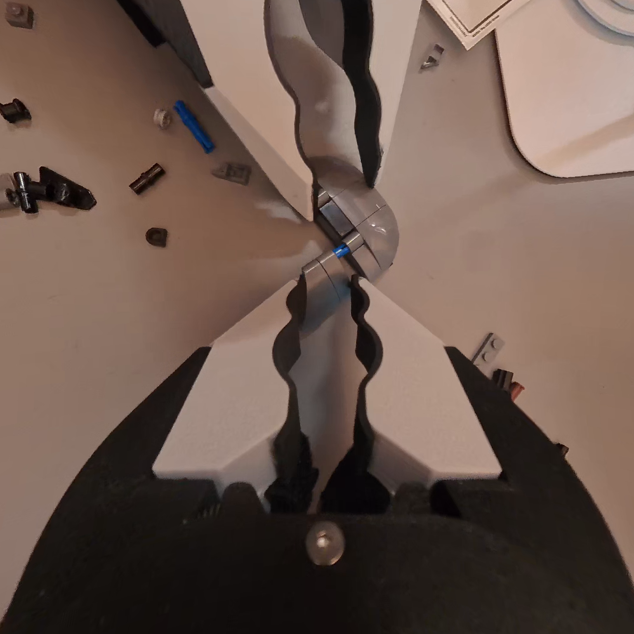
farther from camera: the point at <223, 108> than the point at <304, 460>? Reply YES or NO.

NO

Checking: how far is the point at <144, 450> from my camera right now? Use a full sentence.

Looking through the camera, the point at <144, 450> is about 6.8 centimetres away.

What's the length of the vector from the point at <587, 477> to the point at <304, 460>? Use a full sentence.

Taking depth into account, the point at <587, 477> and the point at <304, 460> are 15.0 centimetres apart.

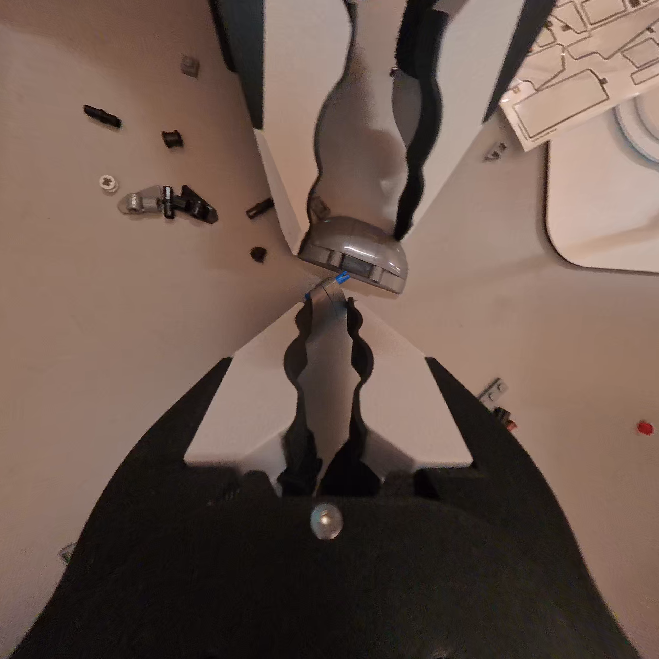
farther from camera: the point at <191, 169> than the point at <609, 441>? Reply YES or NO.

NO

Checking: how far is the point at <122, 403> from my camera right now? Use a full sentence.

Looking through the camera, the point at <122, 403> is about 14.9 centimetres away.

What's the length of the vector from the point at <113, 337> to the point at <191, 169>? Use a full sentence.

Taking depth into account, the point at <113, 337> and the point at <191, 169> are 10.2 centimetres apart.

